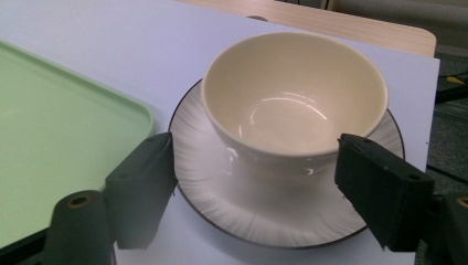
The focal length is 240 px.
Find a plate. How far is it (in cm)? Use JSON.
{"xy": [291, 212], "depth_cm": 17.4}
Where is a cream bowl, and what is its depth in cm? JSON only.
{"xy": [295, 88], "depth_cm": 21.0}
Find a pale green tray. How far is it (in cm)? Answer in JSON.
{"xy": [73, 126], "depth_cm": 24.5}
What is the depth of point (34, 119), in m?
0.254
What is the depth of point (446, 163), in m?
0.959
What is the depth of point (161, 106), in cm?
25.7
